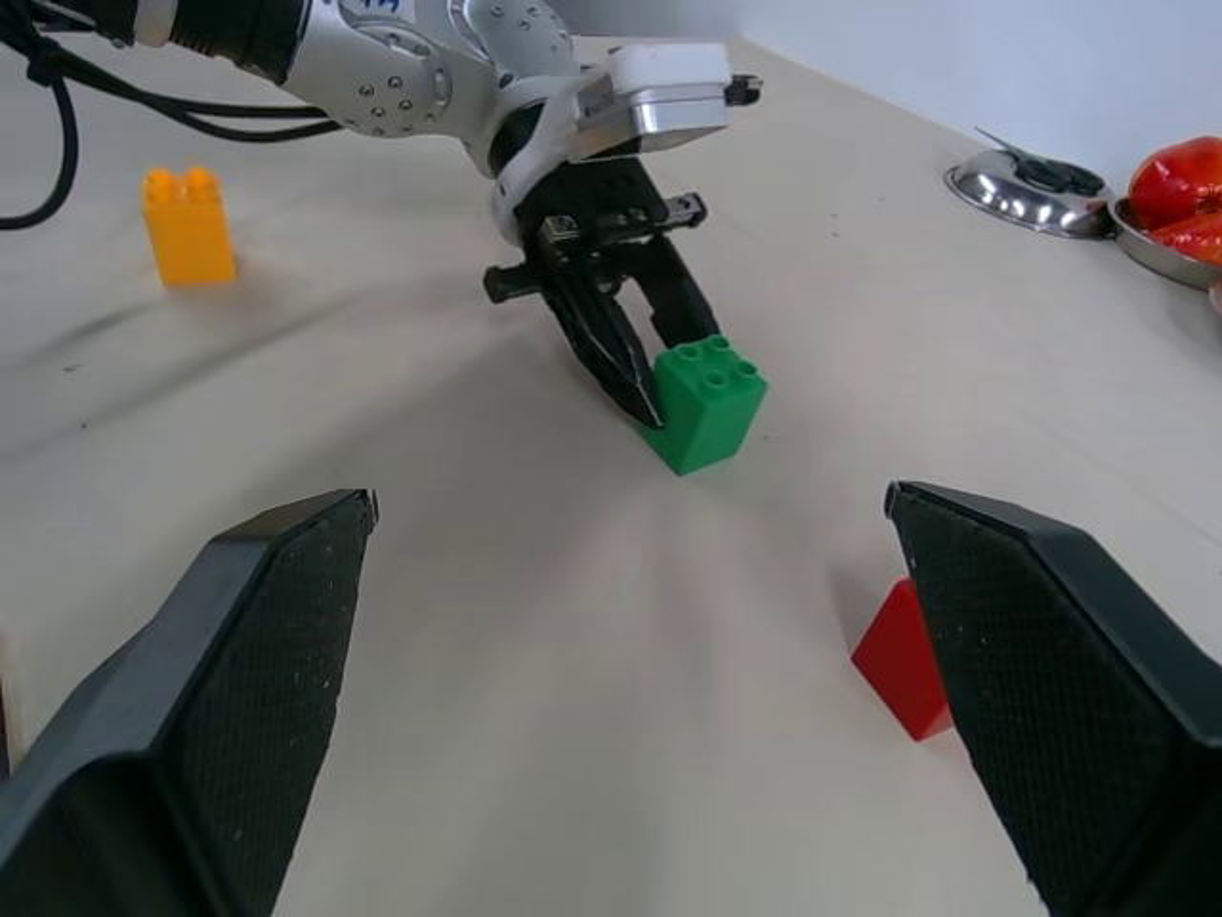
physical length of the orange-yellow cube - 5 cm
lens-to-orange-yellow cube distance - 31 cm
